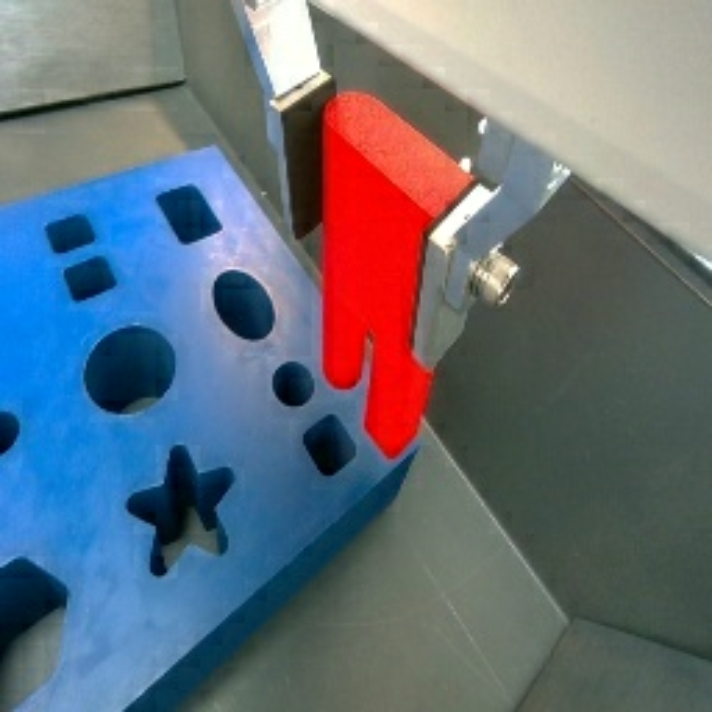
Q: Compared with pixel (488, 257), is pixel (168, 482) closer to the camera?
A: no
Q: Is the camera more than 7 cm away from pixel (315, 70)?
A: yes
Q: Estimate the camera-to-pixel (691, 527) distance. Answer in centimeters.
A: roughly 20.2 cm
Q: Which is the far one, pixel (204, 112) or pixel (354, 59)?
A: pixel (204, 112)
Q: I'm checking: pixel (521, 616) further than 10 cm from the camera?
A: yes
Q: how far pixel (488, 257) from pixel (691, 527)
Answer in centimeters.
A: roughly 17.7 cm
